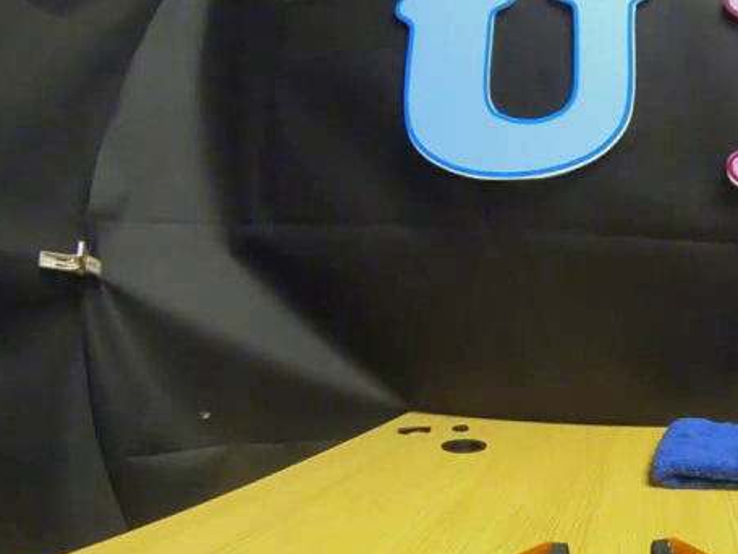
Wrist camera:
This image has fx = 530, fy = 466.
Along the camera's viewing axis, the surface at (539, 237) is 60.5 cm out.
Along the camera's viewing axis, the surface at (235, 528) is 36.8 cm out.
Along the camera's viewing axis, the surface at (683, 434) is 47.2 cm out.
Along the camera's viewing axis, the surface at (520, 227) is 61.5 cm out.
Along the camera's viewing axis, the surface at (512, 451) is 56.5 cm out.
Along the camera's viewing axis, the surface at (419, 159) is 65.9 cm out.
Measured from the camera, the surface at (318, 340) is 76.8 cm away.
